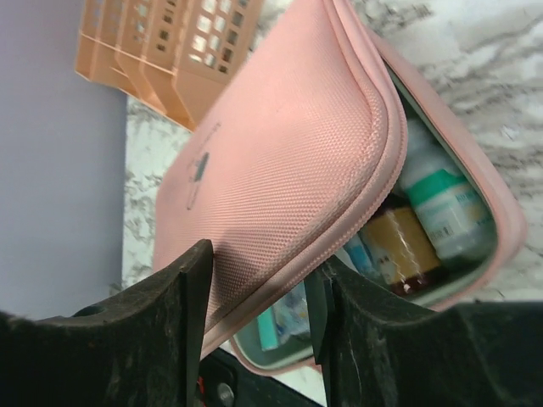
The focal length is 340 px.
Query: Sighting down the gripper, is the lid near (294,156) within 2 cm of that line?
Result: No.
Query: Say the depth of the lid near (294,156). I need it in cm.
Result: 13.2 cm.
